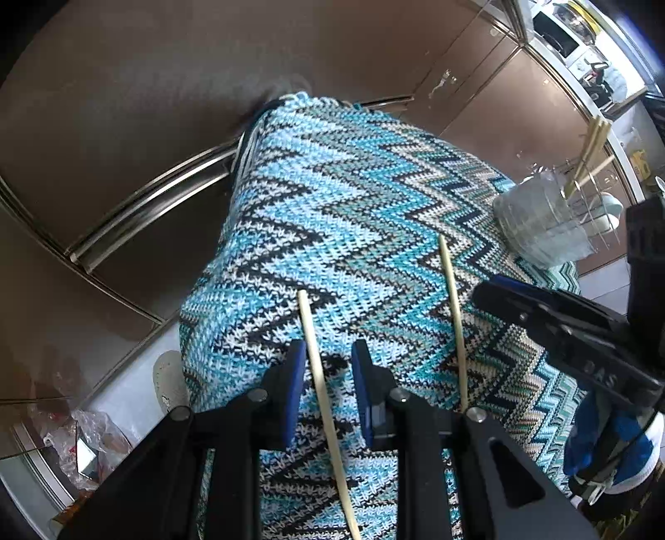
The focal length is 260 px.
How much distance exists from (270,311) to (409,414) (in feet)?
0.301

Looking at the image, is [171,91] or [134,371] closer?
[171,91]

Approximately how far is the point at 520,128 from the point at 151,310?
1208mm

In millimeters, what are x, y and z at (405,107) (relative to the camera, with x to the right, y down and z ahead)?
(153, -345, 408)

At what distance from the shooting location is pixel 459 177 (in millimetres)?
239

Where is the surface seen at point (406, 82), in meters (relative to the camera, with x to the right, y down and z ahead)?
(0.128, -0.328, 0.316)

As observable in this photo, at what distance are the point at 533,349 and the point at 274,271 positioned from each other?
0.276 meters

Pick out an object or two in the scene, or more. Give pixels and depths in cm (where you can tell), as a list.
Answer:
- white shoe (170, 381): 42.6 cm
- crumpled plastic bag (83, 440)
- blue zigzag knitted mat (353, 199): 17.8 cm

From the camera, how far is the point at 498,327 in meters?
0.192

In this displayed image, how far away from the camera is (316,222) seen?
0.531 feet

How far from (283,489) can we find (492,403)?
176 mm

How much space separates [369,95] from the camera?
29.1 centimetres

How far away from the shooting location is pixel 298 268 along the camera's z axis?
0.488ft

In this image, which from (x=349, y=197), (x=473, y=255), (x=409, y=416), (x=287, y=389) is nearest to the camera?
(x=409, y=416)

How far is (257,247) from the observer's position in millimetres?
145

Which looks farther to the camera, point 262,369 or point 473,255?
point 473,255

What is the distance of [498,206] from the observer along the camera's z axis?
9.21 inches

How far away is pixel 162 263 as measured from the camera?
26.4 centimetres
